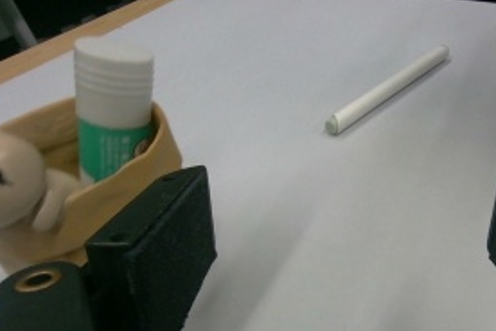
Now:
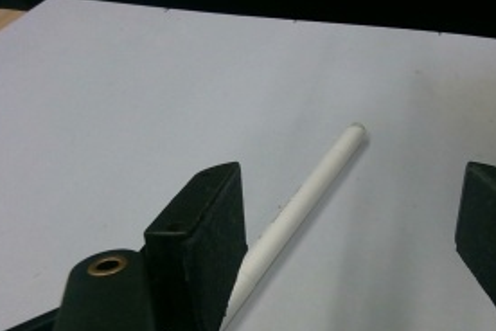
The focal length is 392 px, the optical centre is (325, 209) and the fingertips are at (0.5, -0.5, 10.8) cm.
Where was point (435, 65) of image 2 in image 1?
out of view
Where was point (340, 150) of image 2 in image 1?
[428, 58]
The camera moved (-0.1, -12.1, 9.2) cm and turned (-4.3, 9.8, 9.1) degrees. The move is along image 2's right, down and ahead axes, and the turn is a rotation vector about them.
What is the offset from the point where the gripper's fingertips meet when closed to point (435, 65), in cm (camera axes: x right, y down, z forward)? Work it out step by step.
Same point in image 1: out of view, so can't triangulate
Depth ≈ 29.5 cm
Right of the camera = (x − centre x) × depth / focal length = (435 − 325) × 29.5 / 392 = 8.3 cm
Down from the camera = (y − centre y) × depth / focal length = (65 − 209) × 29.5 / 392 = -10.8 cm
Offset = (right, down, depth) − fingertips = (8.3, -10.8, 29.5) − (0.5, -0.5, 10.8) = (7.8, -10.3, 18.7) cm
If I closed now, would that point be between the fingertips? no
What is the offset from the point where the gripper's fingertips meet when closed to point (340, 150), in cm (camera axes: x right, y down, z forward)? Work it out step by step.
Same point in image 1: (428, 58)
Lens distortion: small
Corrected for the turn = (428, 58) rotated by (4.3, -9.8, -9.1) degrees = (334, 18)
Shift in y = 18 − 150 = -132 px
Pixels from centre = 18 − 209 = -191 px
Depth = (focal length × move down − pixels from centre × move ahead) / shift = (392 × (-12.1) − (-191) × 9.2) / (-132) = (-4743.2 − (-1757.2)) / (-132) = -2986 / (-132) = 22.6 cm
Right of the camera = (x − centre x) × depth / focal length = (340 − 325) × 22.6 / 392 = 0.9 cm
Down from the camera = (y − centre y) × depth / focal length = (150 − 209) × 22.6 / 392 = -3.4 cm
Offset = (right, down, depth) − fingertips = (0.9, -3.4, 22.6) − (0.5, -0.5, 10.8) = (0.4, -2.9, 11.8) cm
If I closed now, would that point be between the fingertips? no
